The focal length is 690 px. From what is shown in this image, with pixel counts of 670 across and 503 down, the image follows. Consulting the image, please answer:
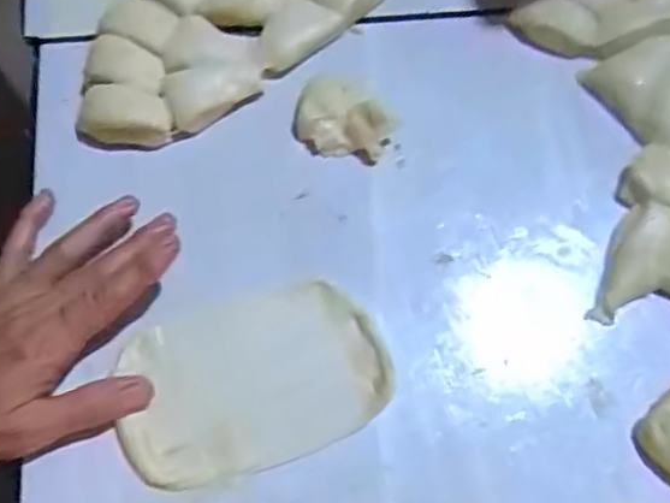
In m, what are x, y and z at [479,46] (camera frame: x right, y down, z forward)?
(0.094, -0.133, 0.454)

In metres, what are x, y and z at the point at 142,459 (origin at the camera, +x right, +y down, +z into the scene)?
(-0.097, 0.105, 0.347)

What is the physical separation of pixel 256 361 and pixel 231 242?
0.251ft

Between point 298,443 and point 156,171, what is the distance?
18.2cm

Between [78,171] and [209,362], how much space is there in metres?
0.144

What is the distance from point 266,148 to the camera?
0.422m

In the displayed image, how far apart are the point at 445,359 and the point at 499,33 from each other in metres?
0.226

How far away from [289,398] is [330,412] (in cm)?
2.3

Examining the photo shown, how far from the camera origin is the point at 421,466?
0.357m

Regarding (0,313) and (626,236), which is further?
(626,236)

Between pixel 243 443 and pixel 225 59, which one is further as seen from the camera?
pixel 225 59

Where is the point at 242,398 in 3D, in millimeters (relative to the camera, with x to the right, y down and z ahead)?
(-49, 78, 364)

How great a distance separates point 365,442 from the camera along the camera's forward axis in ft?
1.178

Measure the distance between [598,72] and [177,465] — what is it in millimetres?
347

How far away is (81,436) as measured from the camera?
353 mm

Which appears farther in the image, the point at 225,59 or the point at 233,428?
the point at 225,59

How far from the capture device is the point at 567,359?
1.261 feet

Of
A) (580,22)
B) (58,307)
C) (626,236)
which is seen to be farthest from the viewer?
(580,22)

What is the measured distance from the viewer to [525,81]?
0.443 m

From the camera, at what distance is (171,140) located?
0.420m

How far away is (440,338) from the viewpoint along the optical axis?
15.09 inches

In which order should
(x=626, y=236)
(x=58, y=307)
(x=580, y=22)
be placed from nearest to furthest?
1. (x=58, y=307)
2. (x=626, y=236)
3. (x=580, y=22)

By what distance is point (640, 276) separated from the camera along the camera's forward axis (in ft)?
1.306
